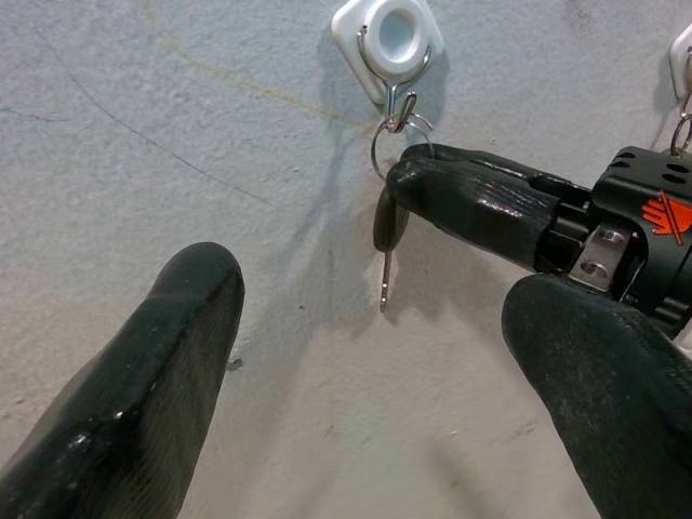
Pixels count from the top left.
Q: Which object, the key seen at <384, 242> or the spot at <528, 289>, has more distance to the camera?
A: The key seen at <384, 242>
Q: Tell me the distance from the viewpoint to the spot at <254, 215>.
A: ~19.2 cm
Q: Figure out whether the spot at <210, 92> or the spot at <667, 191> is nearer the camera.
A: The spot at <667, 191>
Q: Please report the distance between the lens and the spot at <607, 63>.
A: ~24.3 cm
Q: Guess how far the spot at <350, 215> is from the lens.
A: ~21.0 cm
